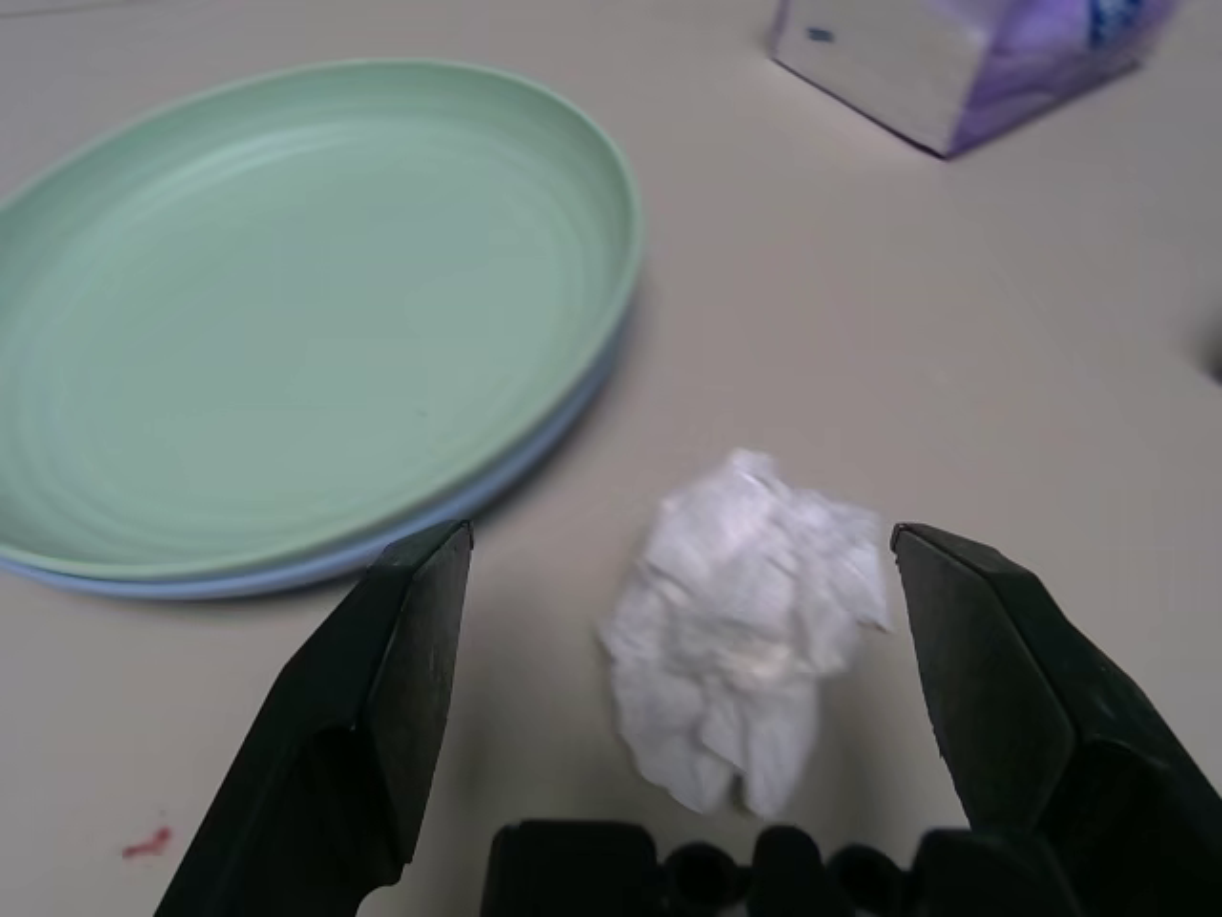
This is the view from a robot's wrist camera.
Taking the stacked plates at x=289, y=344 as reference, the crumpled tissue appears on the right side in the photo.
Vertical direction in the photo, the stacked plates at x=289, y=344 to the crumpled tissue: down.
